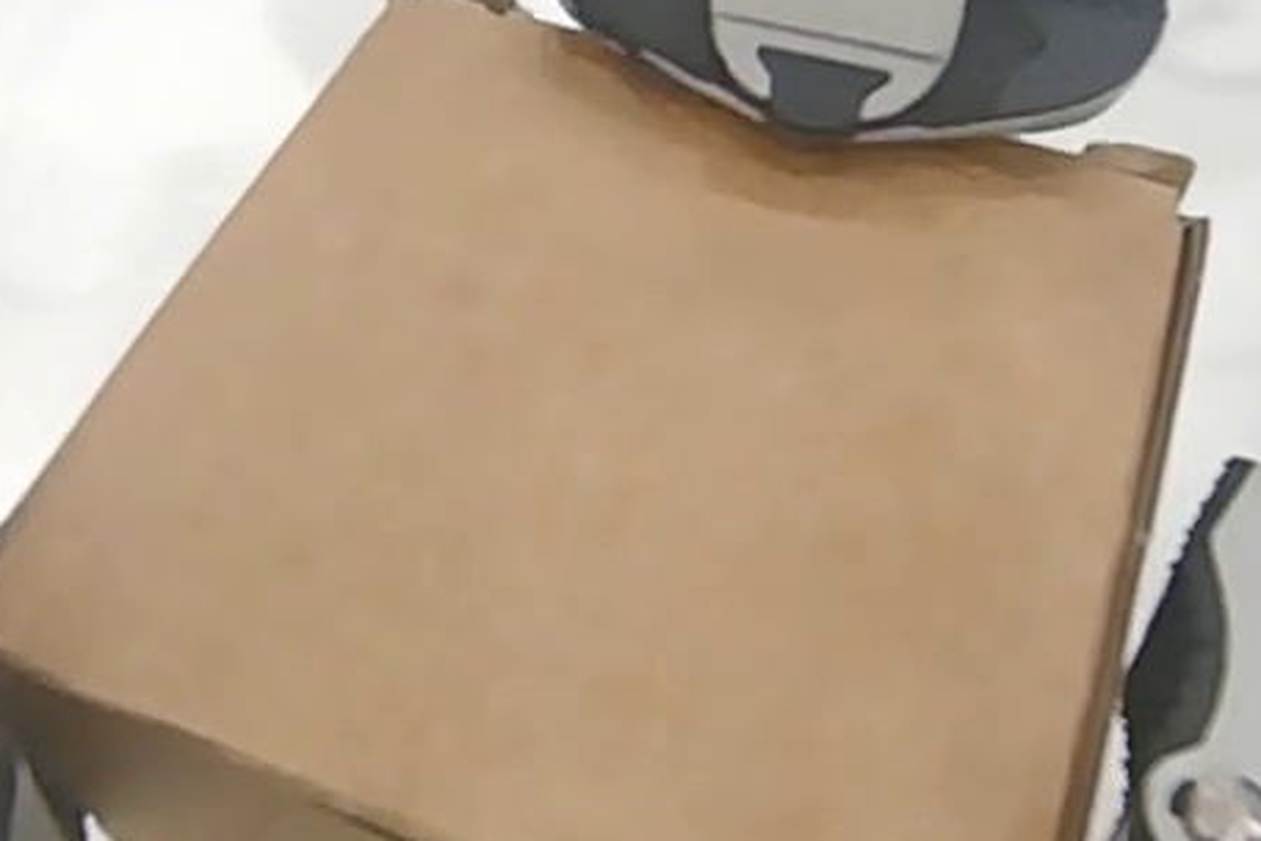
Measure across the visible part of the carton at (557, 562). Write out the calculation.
True size ≈ 8.7 cm
Edges: (64, 442), (1109, 698)
Size in pixels = √((1109 − 64)² + (698 − 442)²) = 1076 px
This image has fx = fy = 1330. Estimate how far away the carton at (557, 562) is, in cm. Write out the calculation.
Depth = focal length × true size / size in pixels = 1330 × 8.7 / 1076 = 10.8 cm
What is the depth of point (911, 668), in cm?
10.1
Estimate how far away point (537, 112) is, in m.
0.131
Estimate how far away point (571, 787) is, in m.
0.096
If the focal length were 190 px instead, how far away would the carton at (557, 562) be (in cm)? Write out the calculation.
Depth = focal length × true size / size in pixels = 190 × 8.7 / 1076 = 1.5 cm
